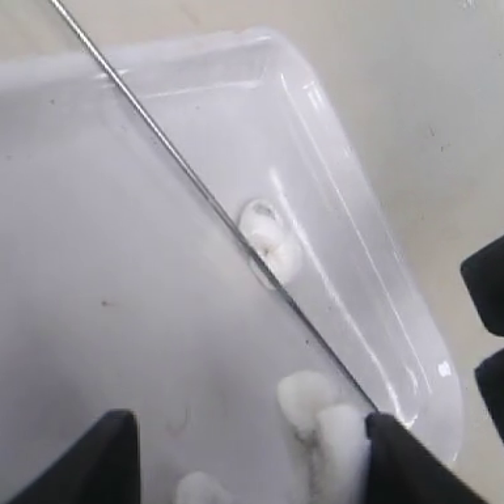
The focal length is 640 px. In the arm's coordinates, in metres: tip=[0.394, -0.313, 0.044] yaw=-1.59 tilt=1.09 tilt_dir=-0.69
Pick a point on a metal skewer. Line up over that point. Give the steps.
Metal skewer: pixel (176, 160)
Spot straight below the gripper: (254, 456)
Offset right in the image ≈ 0.021 m (as if seen from straight overhead; perspective puts the point's pixel left of the landing spot)
Offset up in the image ≈ 0.097 m
Image right, in the arm's axes = (cos(yaw), sin(yaw)) = (cos(-1.59), sin(-1.59)) = (-0.019, -1.000)
Image up, in the arm's axes = (-sin(yaw), cos(yaw)) = (1.000, -0.019)
Move = offset right × image right + offset up × image up = 0.021 × (-0.019, -1.000) + 0.097 × (1.000, -0.019) = (0.097, -0.023) m
Goal = tip + move = (0.394, -0.313) + (0.097, -0.023) = (0.491, -0.336) m
Distance to move = √(0.097² + (-0.023)²) = 0.100 m
Lined up to begin with (within 0.02 m)? 0.100 ≥ 0.02, so no
